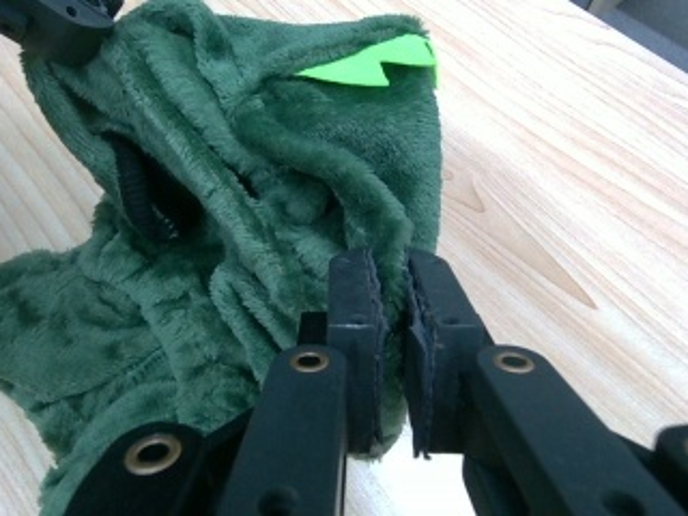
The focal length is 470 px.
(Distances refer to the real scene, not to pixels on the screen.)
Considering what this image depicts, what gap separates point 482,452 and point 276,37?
119mm

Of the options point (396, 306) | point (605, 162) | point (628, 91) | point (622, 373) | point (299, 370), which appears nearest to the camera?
point (299, 370)

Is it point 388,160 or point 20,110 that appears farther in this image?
point 20,110

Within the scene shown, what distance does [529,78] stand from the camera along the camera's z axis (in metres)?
0.296

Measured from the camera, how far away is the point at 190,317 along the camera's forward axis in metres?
0.163

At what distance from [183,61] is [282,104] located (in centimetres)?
3.5

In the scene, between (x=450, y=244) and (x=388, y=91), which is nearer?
(x=388, y=91)

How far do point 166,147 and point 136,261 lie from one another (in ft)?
0.226

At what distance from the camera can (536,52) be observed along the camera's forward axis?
12.11 inches

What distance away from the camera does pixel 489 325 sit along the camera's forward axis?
218 millimetres

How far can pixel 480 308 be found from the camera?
0.728ft

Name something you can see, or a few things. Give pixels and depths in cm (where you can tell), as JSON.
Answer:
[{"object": "tag", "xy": [370, 63], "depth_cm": 11.8}, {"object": "fabric", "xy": [213, 216]}]

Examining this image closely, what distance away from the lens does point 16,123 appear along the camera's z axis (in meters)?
0.263

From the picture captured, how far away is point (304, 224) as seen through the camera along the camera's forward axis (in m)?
0.119

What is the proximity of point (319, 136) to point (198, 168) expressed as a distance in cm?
3.2

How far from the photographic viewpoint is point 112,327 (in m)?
0.184

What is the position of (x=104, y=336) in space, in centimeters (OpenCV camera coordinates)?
(-9.4, 3.1, 18.3)

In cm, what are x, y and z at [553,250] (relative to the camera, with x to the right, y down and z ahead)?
(10.7, -0.4, 23.9)
